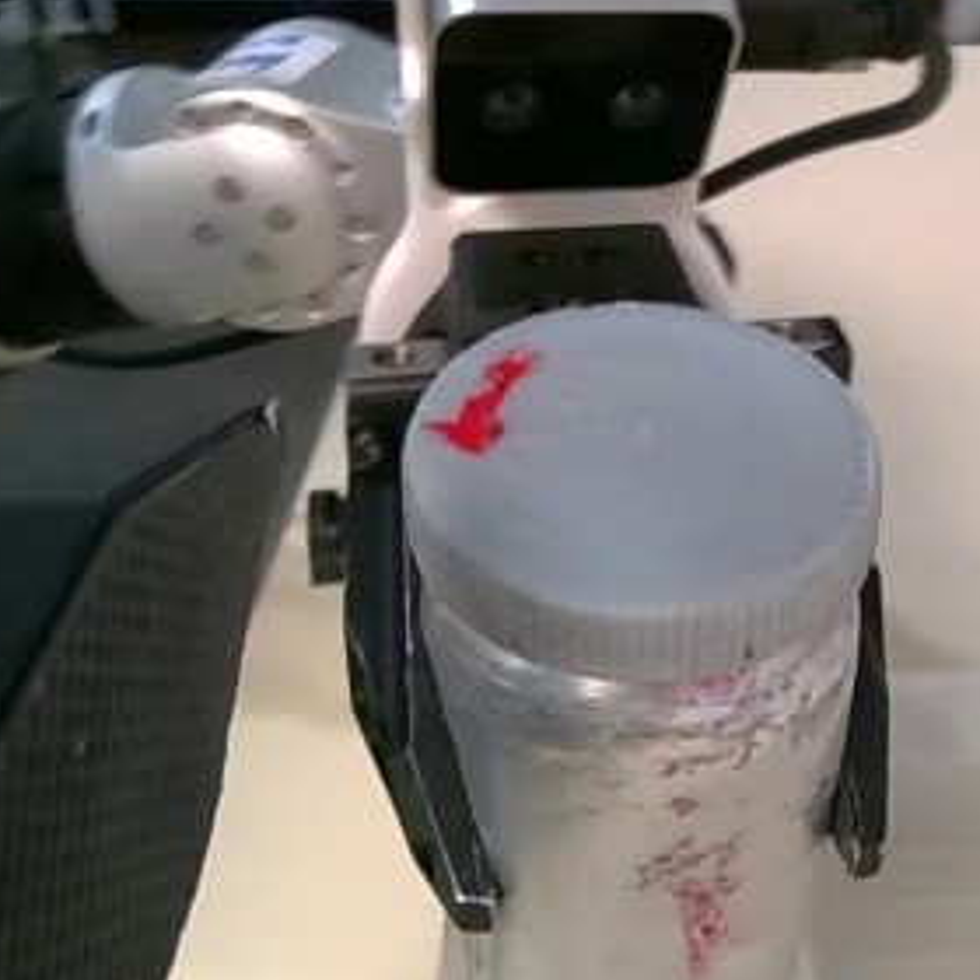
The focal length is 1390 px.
the round grey ribbed screw lid width, estimated: 4.4 centimeters
the red strip located at (474, 428) z distance from camera: 13.5 centimeters
Euclidean distance the round grey ribbed screw lid located at (645, 481) to the red strip located at (474, 428): 1.8 centimeters
